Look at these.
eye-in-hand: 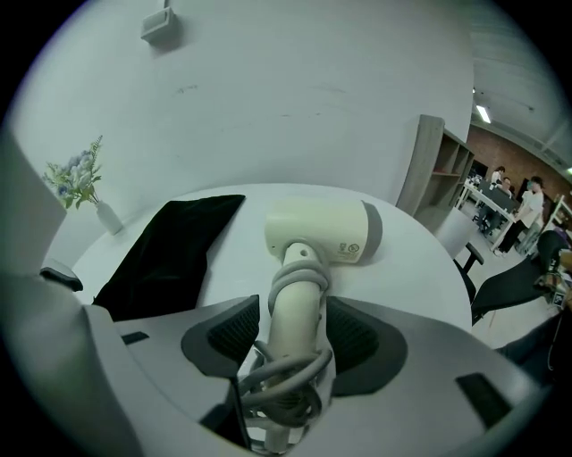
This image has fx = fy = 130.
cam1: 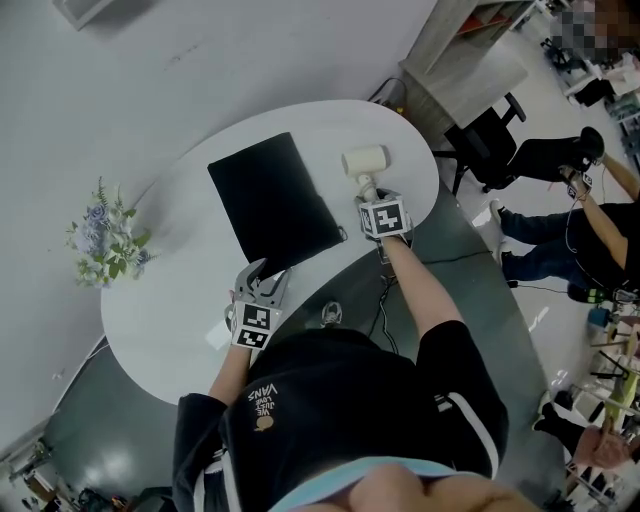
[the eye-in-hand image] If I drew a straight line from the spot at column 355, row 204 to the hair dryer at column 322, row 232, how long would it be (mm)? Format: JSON {"value_mm": 48}
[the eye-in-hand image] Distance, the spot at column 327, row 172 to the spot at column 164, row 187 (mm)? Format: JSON {"value_mm": 605}
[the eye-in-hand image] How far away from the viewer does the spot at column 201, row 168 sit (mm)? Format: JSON {"value_mm": 372}
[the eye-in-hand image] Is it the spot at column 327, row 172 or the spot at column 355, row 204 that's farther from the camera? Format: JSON {"value": "spot at column 327, row 172"}
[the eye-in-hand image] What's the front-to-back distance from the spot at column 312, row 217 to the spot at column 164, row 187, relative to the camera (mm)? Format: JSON {"value_mm": 237}
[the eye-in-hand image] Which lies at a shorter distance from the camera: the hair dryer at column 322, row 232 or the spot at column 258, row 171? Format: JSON {"value": "hair dryer at column 322, row 232"}
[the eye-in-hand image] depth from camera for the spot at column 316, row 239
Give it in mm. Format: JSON {"value_mm": 128}
